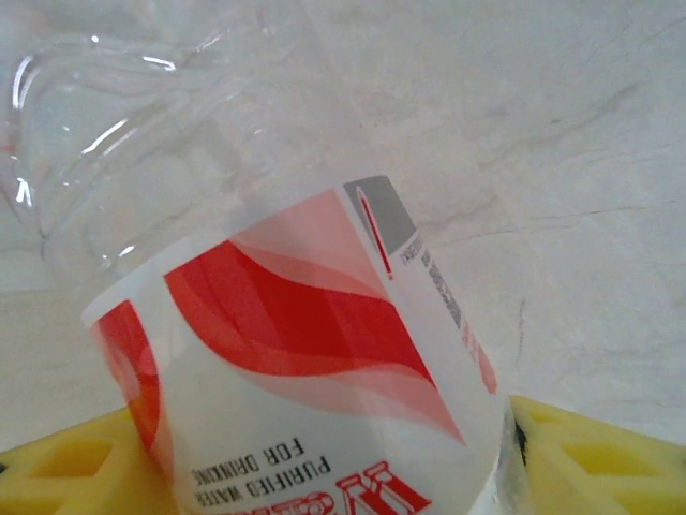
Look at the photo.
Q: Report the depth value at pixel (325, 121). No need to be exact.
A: 29 centimetres
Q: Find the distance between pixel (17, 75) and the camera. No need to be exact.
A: 36 centimetres
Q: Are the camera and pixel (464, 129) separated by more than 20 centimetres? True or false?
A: True
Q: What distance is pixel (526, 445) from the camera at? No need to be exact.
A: 7 centimetres
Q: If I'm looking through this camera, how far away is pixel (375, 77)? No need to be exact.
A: 28 centimetres
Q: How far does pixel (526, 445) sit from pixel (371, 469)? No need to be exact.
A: 3 centimetres
